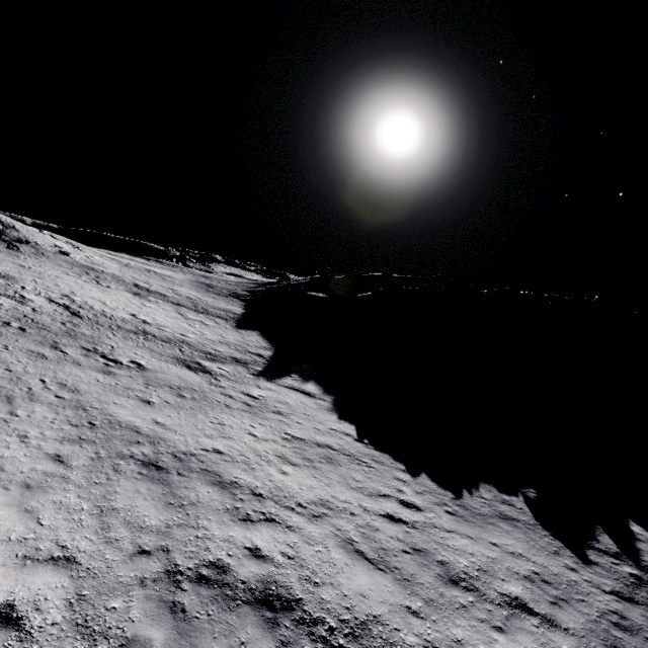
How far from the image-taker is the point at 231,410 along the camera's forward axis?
46.1 ft

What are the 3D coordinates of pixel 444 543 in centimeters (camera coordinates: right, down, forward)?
(330, 597, 883)

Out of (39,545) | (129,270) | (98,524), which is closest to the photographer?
(39,545)

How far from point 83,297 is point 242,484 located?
77.4ft

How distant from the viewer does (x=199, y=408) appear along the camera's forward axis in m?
13.4

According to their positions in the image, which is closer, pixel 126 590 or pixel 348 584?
pixel 126 590

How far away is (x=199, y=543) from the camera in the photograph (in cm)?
709

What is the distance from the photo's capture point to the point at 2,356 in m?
12.5

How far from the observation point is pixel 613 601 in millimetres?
7926

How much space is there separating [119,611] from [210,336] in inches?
860

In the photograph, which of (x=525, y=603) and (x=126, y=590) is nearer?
(x=126, y=590)

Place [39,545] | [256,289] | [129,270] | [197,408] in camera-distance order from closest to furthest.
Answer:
1. [39,545]
2. [197,408]
3. [129,270]
4. [256,289]

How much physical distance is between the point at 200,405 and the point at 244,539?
23.7 ft

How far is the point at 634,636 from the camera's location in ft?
23.3

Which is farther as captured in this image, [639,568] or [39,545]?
[639,568]

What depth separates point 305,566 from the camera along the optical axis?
7.14m

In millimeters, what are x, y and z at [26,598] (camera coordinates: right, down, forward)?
(-4808, 4448, 5242)

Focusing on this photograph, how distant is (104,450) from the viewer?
365 inches

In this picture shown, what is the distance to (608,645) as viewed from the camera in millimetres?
6770

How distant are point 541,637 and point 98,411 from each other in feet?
44.0

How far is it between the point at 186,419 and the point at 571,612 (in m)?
12.2

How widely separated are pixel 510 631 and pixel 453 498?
14.5ft

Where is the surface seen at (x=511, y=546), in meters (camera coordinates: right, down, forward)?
(5.35, 6.33, 9.23)
